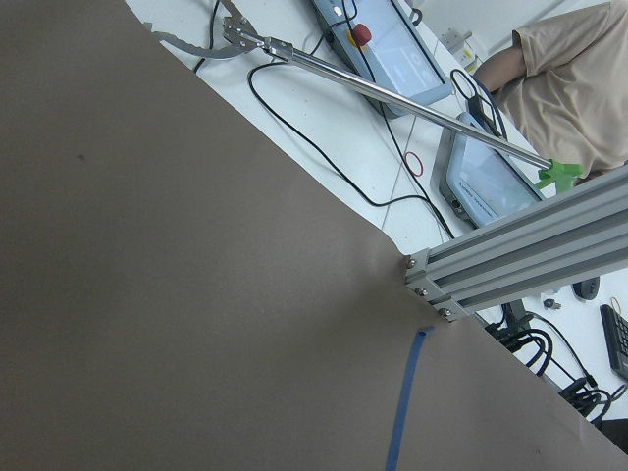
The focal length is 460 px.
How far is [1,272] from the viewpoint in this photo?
0.215m

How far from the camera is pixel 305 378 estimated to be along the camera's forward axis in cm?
29.9

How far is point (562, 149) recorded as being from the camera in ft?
4.043

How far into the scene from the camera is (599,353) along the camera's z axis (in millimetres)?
858

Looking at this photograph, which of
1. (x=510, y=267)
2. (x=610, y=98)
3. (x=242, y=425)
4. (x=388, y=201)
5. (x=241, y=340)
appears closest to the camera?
(x=242, y=425)

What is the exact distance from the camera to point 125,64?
304mm

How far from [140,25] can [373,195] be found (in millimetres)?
361

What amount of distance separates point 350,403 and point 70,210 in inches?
8.45

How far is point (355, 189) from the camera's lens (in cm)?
58.9

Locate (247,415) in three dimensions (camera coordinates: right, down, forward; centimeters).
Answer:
(-3.9, 10.3, 26.4)

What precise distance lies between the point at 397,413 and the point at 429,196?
0.419 m

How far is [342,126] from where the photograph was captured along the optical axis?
0.625 m

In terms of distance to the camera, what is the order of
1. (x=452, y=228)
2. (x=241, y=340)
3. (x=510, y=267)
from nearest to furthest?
(x=241, y=340)
(x=510, y=267)
(x=452, y=228)

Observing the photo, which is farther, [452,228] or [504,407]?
[452,228]

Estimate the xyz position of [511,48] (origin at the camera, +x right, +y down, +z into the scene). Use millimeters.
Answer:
(542, -522, 1253)

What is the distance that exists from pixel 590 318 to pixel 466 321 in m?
0.610

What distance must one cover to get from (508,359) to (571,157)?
0.985m

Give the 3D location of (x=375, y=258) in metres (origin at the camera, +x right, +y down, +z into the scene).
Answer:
(0.052, 0.017, 0.389)

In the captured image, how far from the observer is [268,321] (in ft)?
0.980

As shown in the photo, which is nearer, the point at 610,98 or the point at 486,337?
the point at 486,337

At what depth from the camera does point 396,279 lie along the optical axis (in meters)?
0.396

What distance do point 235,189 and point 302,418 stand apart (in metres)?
0.159
